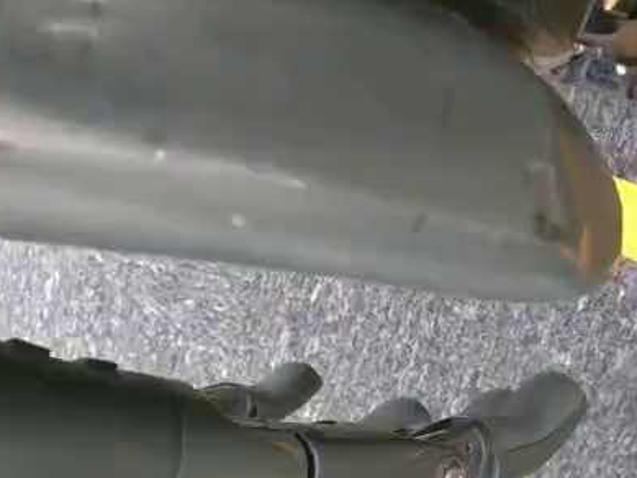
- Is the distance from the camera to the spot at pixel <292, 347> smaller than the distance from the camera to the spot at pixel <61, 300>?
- Yep
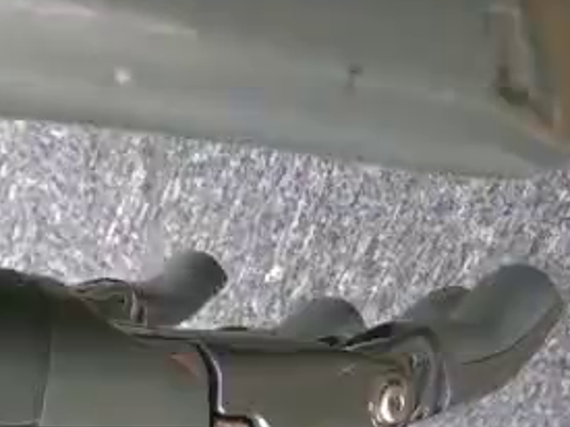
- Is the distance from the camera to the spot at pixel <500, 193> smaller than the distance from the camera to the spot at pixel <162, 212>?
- Yep
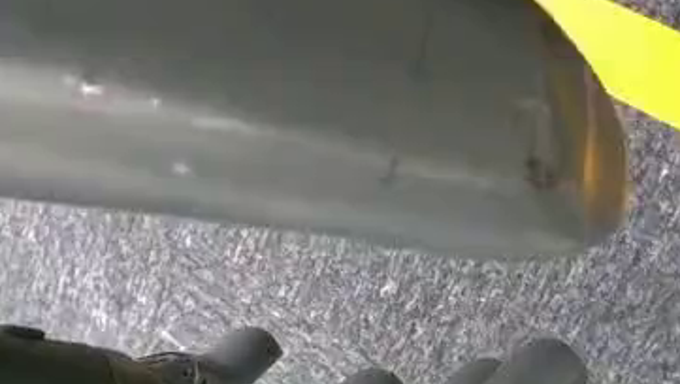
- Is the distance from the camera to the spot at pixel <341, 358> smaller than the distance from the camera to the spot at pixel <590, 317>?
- Nope
